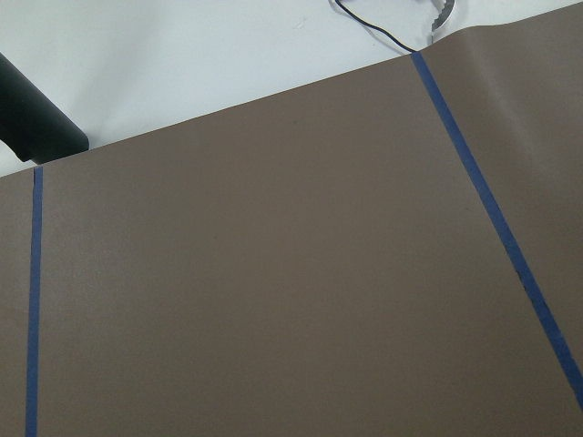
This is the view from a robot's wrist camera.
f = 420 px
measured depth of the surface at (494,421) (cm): 29
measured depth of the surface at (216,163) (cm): 41
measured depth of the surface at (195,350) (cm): 34
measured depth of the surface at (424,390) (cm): 30
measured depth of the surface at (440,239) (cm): 34
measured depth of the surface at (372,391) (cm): 31
